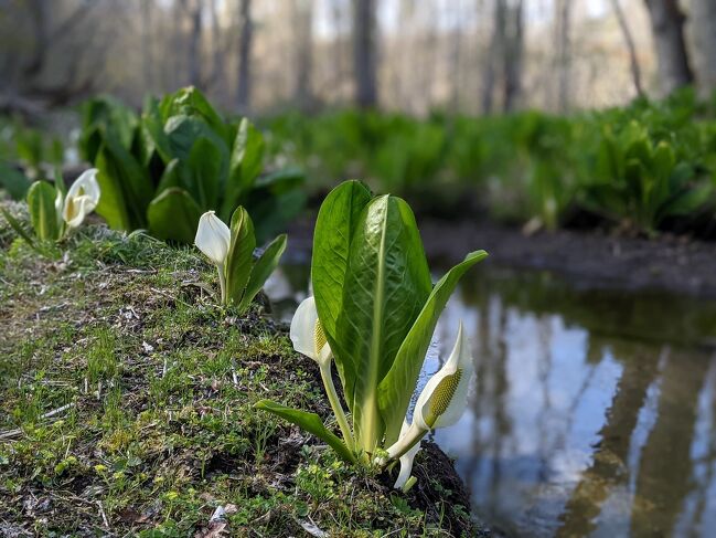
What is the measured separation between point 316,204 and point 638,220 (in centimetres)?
281

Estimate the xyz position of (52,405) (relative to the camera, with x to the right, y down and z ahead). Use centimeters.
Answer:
(-66, 30, 171)

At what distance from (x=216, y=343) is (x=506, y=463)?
127 centimetres

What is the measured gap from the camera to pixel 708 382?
3.48 m

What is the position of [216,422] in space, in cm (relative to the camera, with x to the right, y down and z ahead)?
(-29, 32, 163)

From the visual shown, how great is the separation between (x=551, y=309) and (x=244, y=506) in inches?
140

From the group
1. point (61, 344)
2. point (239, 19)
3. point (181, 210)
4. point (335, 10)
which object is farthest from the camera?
point (335, 10)

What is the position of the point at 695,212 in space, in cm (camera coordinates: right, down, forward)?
(249, -42, 582)

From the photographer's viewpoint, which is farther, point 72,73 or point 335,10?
point 335,10

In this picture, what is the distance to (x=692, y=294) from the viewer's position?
4.94 m

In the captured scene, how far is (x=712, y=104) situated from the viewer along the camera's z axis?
21.8 feet

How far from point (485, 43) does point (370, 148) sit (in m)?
21.9

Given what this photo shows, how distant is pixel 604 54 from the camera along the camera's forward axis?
68.5 ft

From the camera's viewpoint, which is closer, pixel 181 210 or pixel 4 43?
pixel 181 210

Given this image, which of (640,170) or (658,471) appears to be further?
(640,170)

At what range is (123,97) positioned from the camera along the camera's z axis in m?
13.3

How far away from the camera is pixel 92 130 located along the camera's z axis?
9.97ft

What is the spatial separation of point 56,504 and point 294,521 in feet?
1.45

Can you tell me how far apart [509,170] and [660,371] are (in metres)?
3.55

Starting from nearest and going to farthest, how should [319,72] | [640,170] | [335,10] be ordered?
[640,170] < [335,10] < [319,72]

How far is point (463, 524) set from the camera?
1652mm

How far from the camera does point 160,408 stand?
5.55 ft

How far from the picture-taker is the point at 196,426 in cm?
164
